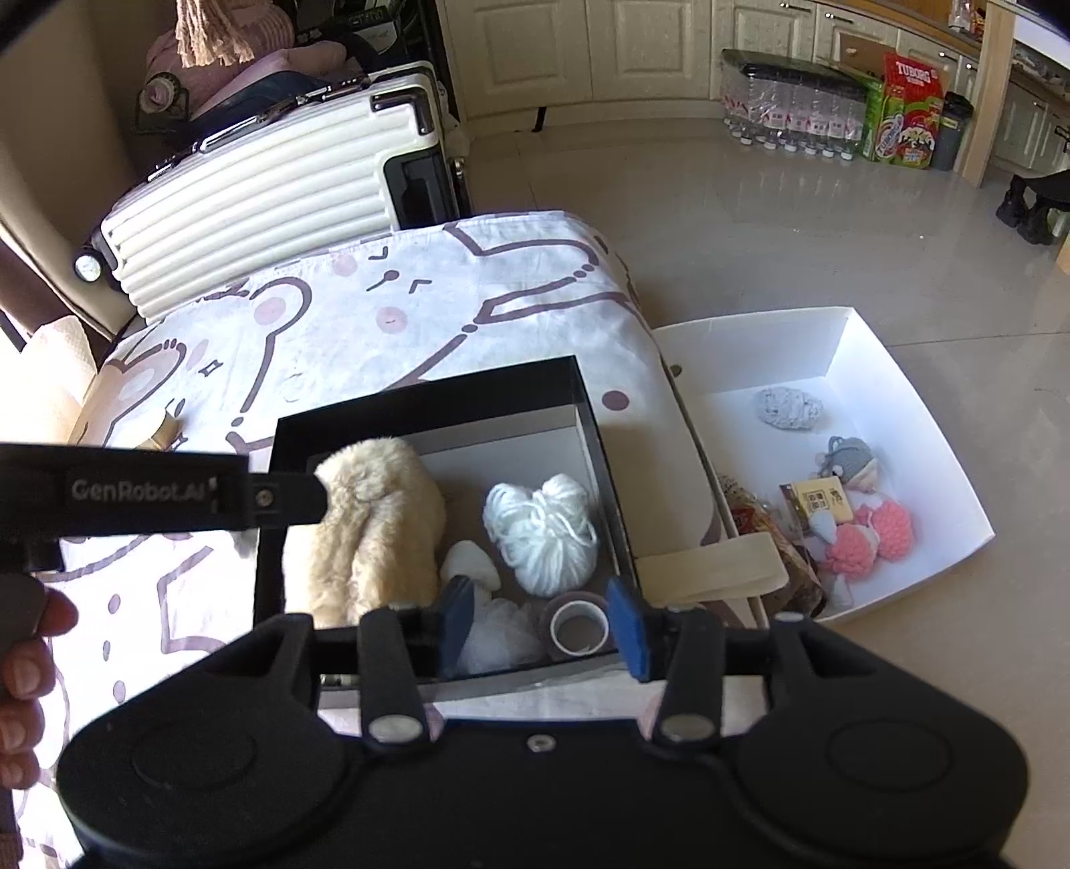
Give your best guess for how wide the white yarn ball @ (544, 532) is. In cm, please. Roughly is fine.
Around 5 cm.

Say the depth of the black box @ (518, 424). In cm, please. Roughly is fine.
Around 33 cm.

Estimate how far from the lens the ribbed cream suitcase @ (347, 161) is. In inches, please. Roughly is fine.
Around 18 in.

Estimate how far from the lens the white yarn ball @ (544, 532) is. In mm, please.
Around 263 mm.

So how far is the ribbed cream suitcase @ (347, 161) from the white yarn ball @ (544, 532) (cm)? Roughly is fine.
Around 46 cm.

